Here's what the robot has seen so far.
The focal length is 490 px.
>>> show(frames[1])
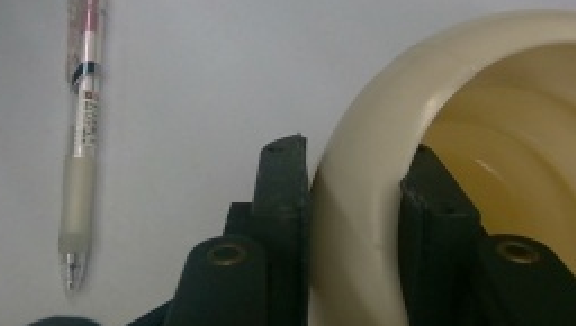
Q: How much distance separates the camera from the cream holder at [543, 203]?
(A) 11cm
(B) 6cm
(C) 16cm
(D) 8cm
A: C
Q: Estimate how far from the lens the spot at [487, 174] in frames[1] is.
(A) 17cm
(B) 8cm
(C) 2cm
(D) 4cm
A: A
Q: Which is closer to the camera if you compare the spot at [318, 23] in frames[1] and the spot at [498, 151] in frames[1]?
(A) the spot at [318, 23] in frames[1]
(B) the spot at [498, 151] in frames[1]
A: B
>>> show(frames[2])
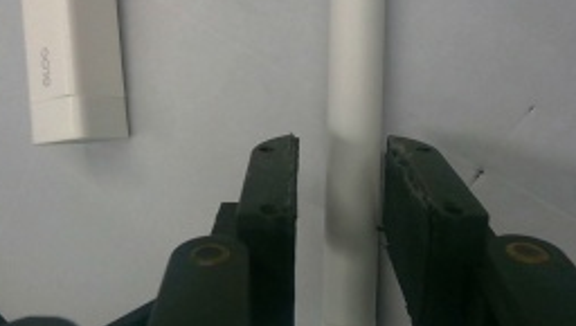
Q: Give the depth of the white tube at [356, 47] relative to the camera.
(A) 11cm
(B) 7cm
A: A
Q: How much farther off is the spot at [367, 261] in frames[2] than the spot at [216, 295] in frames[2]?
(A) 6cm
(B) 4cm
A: B
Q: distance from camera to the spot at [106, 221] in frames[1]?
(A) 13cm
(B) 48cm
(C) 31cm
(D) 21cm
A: D
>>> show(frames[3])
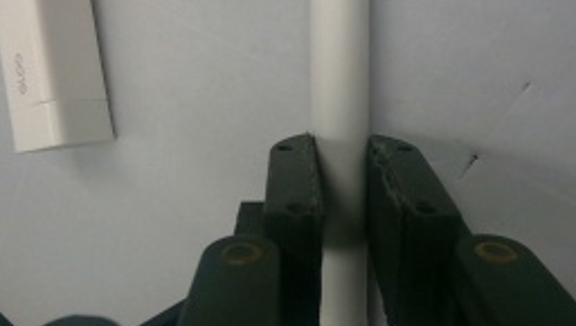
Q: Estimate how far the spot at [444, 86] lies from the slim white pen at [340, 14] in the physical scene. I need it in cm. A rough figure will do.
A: 3cm
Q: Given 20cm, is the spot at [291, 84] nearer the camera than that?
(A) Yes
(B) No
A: A
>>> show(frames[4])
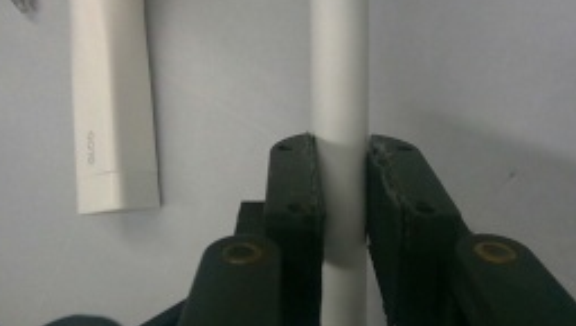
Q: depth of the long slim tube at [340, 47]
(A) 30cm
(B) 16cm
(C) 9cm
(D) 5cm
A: C
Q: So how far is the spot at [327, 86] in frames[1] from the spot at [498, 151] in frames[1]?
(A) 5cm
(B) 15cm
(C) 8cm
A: C
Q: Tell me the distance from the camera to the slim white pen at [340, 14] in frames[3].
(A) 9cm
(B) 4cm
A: A
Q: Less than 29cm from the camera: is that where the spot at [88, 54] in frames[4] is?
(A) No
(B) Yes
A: B
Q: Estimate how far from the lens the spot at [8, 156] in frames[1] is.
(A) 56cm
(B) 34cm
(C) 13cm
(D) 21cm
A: D
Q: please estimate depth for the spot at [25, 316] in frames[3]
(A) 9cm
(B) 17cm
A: B
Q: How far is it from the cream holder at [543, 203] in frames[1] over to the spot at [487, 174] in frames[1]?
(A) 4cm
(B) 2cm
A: B
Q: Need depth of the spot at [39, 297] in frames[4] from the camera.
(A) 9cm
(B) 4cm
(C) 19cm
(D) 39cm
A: C
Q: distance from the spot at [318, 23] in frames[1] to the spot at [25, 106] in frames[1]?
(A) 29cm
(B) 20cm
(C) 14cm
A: C
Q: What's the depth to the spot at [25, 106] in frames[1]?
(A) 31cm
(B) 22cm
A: B
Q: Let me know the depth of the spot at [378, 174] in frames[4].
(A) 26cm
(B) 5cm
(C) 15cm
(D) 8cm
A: D
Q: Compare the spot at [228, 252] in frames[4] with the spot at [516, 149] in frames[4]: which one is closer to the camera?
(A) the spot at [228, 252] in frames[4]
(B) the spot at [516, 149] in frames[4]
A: A
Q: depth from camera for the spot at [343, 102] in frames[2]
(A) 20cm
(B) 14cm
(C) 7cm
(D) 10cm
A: D
